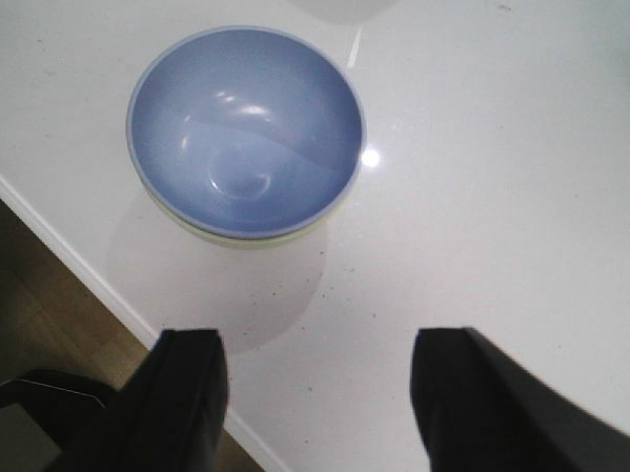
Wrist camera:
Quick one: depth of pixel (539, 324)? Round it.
35 cm.
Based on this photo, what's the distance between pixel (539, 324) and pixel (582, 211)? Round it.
10 cm.
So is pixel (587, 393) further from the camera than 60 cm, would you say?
No.
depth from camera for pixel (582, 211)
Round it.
38 cm.
